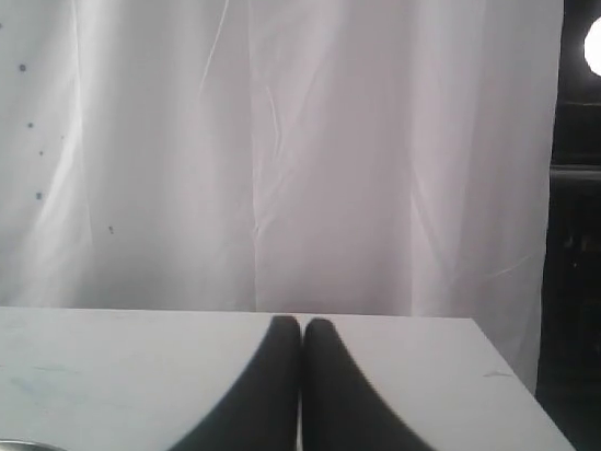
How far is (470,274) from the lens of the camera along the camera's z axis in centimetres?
76.5

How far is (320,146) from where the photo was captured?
2.379 ft

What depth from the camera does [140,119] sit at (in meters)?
0.725

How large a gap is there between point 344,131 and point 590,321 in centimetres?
92.4

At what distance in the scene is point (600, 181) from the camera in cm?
93.8

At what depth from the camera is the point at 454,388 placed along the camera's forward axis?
554mm

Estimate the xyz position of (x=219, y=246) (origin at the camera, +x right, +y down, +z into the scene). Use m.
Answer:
(-0.116, 0.031, 0.774)

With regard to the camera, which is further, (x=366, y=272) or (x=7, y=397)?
(x=366, y=272)

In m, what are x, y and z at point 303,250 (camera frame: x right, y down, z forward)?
(0.005, 0.035, 0.767)

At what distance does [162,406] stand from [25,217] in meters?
0.399

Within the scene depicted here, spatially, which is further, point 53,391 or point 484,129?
point 484,129

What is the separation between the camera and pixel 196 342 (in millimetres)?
661

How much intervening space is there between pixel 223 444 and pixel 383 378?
0.529 metres

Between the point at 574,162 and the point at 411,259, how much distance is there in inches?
16.49

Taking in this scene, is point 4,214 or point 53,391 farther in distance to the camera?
point 4,214

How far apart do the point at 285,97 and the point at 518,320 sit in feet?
1.486

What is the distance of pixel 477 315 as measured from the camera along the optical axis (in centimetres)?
77.8

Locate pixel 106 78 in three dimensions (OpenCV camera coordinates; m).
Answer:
(-0.256, -0.195, 0.714)

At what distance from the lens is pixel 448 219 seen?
0.745 metres

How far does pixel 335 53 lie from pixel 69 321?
1.633 ft

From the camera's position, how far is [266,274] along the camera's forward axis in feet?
2.561
